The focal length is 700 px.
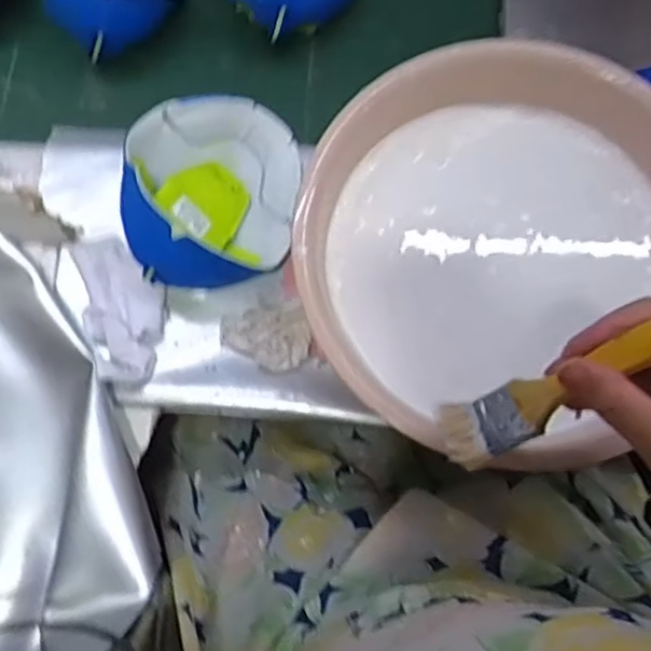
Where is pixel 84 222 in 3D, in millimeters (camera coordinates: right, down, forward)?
(-219, -94, 624)

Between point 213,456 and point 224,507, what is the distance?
5.2 centimetres

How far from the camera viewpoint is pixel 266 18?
2.132 feet

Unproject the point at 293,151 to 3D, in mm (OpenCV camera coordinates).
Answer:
(-30, -160, 637)

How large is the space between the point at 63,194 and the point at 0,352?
15.5 centimetres

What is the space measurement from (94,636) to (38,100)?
1.694ft

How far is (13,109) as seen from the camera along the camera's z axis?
698mm

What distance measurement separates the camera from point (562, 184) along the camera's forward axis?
1.941ft

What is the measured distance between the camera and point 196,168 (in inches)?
23.78

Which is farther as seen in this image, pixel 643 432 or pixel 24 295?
pixel 24 295

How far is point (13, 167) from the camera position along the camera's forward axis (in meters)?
0.641

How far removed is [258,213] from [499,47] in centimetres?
24.4

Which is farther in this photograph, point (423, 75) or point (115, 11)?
point (115, 11)

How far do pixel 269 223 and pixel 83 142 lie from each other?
200 millimetres

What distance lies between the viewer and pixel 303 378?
0.588 metres

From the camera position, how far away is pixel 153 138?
1.895ft

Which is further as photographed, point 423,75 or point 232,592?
point 232,592

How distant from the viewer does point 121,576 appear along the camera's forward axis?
49.1 centimetres

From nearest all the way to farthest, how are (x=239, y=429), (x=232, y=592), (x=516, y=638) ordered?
(x=516, y=638)
(x=232, y=592)
(x=239, y=429)

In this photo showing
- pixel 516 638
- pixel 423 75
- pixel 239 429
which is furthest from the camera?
pixel 239 429

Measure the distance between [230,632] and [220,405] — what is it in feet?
0.581

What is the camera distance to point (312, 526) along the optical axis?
2.014 feet

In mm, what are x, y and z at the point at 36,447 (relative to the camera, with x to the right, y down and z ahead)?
(-238, 100, 568)
